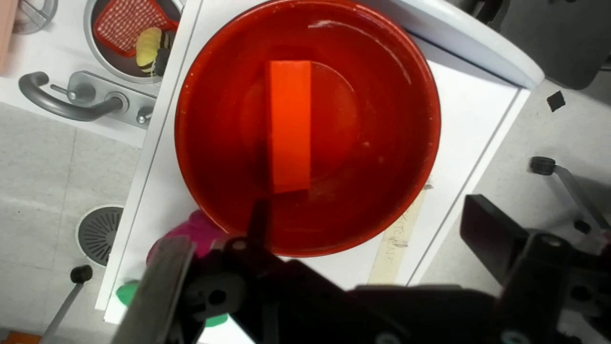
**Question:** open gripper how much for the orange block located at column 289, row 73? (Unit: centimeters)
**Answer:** 2.9cm

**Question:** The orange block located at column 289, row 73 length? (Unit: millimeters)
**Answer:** 90mm

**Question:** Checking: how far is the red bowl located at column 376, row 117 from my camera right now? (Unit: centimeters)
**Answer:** 24.7cm

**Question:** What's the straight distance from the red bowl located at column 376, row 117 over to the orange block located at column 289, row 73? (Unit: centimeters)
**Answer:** 6.8cm

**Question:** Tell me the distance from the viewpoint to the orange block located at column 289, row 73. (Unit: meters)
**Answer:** 0.228m

